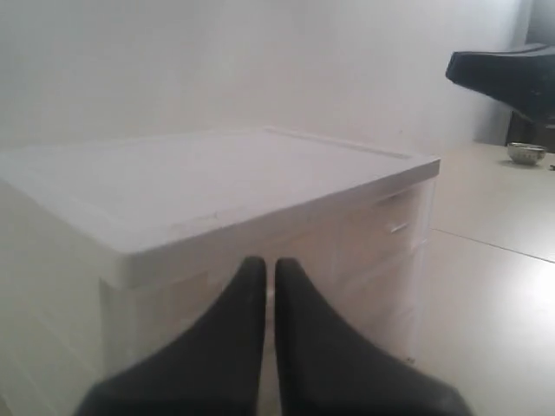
Is the distance from the camera to the small metal bowl at x=525, y=152 smaller than the distance from the camera to the spot at x=306, y=354?
No.
For the spot at x=191, y=247 and the spot at x=331, y=347, how much farther from the camera is the first in metres? Round it.
Roughly 0.13 m.
Which is nearer to us in this shot, the spot at x=252, y=337 or the spot at x=513, y=183?
Pretty sure it's the spot at x=252, y=337.
